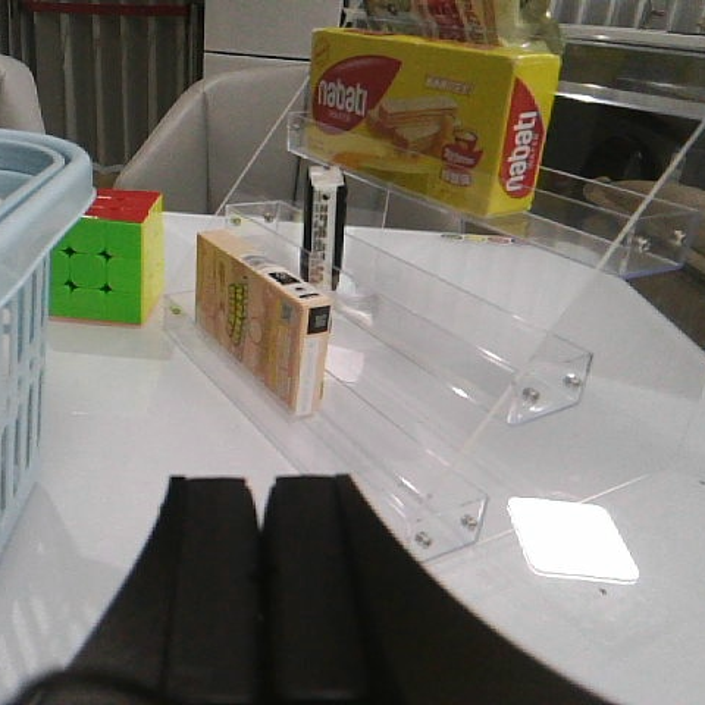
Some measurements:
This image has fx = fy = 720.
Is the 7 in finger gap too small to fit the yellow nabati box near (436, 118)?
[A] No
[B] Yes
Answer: A
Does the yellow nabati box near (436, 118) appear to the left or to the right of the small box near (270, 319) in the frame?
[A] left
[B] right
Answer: B
